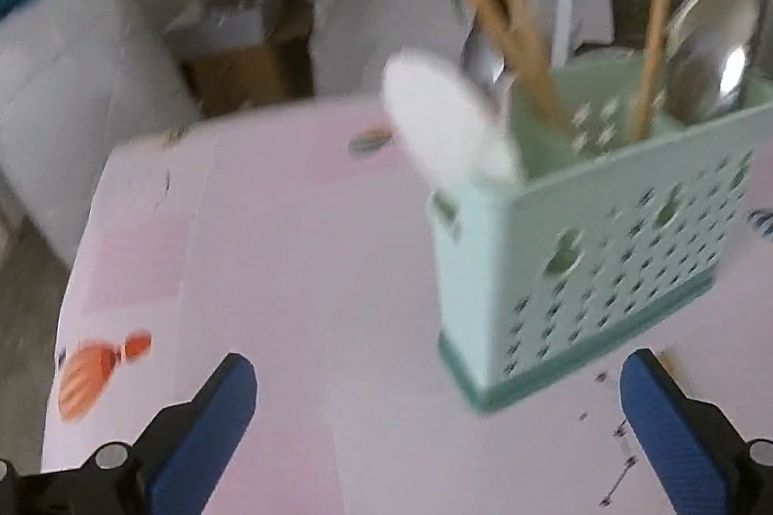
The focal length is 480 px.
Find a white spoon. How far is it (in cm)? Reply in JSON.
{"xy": [446, 122], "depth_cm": 13.8}
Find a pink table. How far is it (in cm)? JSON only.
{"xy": [297, 278], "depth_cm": 30.2}
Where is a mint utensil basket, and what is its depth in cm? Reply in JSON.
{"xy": [599, 239], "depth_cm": 17.6}
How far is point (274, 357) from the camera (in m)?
0.26
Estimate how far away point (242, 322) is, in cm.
27.5
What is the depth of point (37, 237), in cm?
104.3
